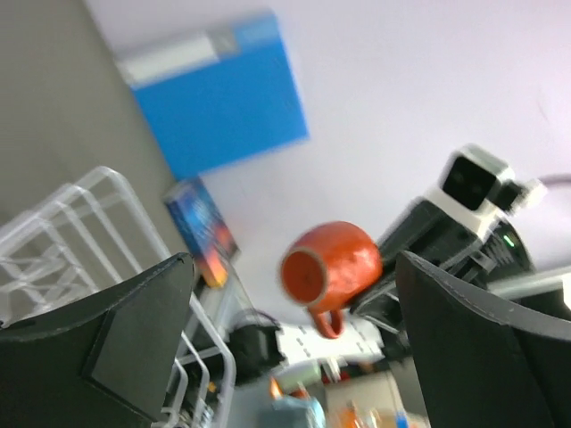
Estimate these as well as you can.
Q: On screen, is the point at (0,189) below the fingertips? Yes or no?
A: no
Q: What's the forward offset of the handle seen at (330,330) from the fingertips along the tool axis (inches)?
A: 0.6 inches
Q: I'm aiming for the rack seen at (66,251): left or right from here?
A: left
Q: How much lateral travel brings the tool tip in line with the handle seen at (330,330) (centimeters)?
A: right by 2.7 centimeters
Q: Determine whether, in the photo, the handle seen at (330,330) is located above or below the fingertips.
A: below
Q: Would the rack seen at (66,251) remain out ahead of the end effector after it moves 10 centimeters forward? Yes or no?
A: yes
